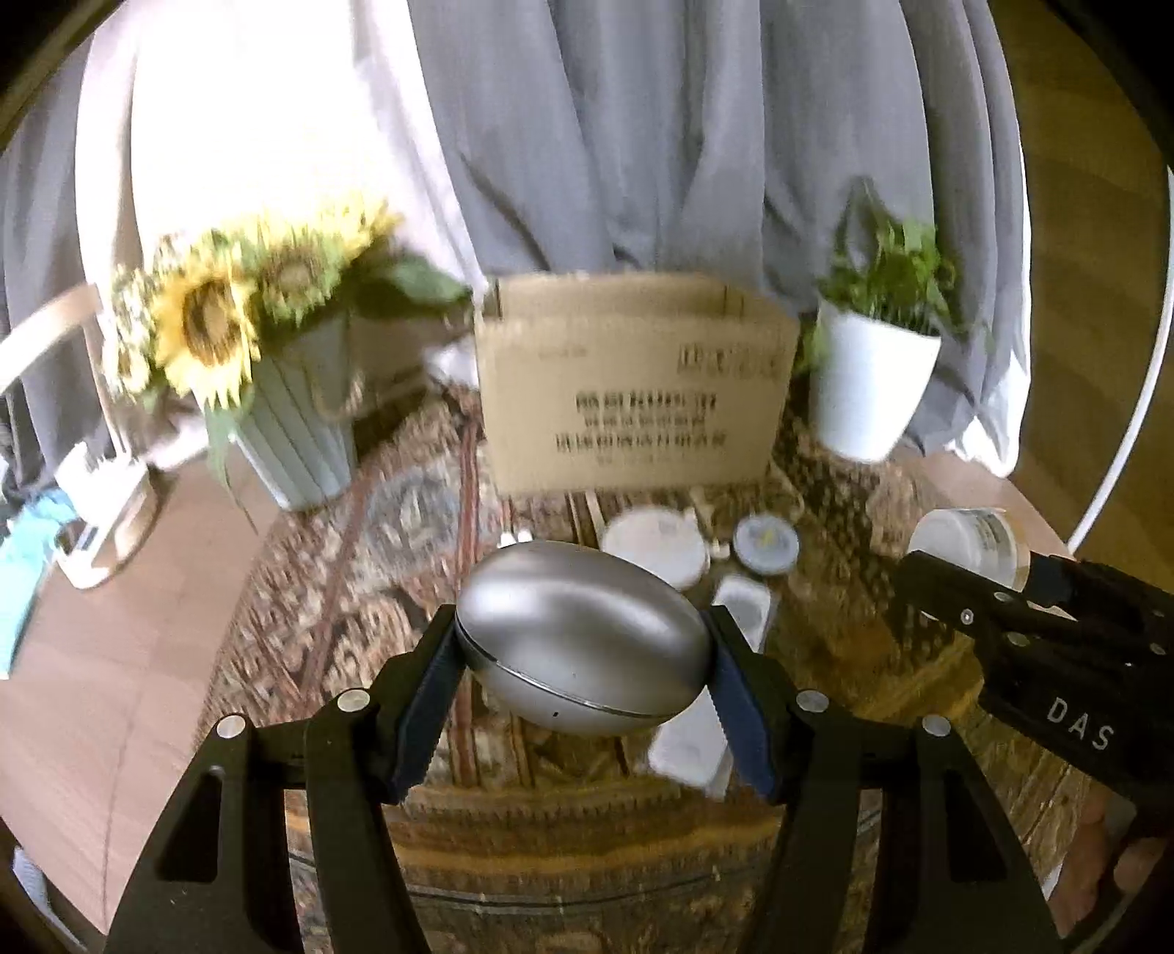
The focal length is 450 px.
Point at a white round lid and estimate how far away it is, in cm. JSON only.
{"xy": [652, 547], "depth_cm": 28.7}
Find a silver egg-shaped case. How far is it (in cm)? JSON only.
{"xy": [579, 638], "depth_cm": 9.2}
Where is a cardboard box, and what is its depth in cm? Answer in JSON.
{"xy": [635, 381], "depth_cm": 30.4}
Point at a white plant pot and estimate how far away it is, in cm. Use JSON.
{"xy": [870, 381], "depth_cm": 35.7}
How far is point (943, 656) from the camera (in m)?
0.23
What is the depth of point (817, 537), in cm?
33.0
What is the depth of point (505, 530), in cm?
34.1
